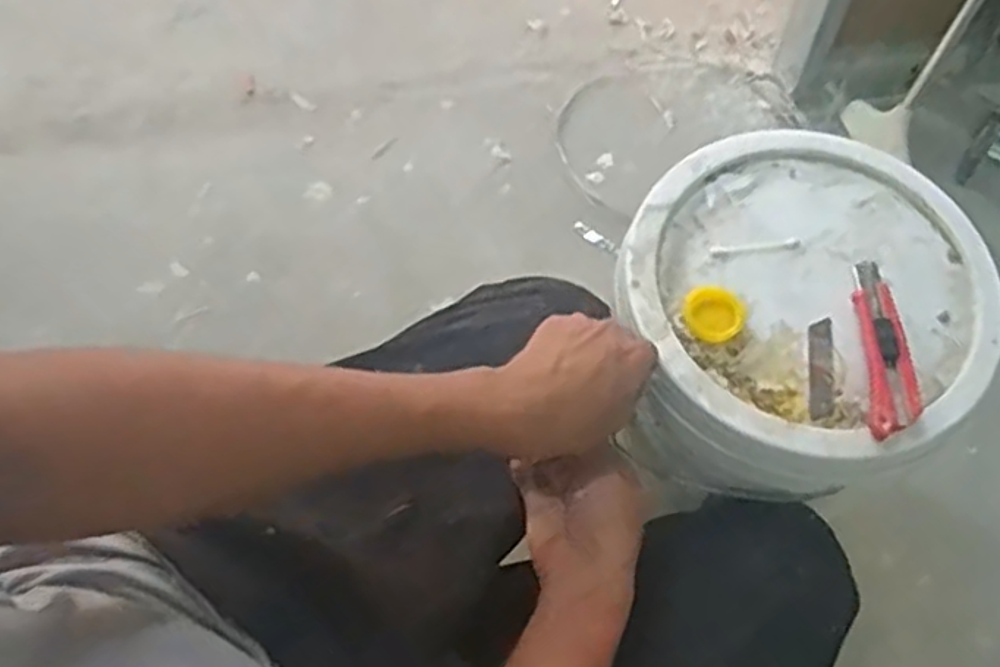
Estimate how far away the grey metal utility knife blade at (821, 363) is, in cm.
64.7
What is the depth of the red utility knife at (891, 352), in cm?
64.2
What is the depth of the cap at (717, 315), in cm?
64.4
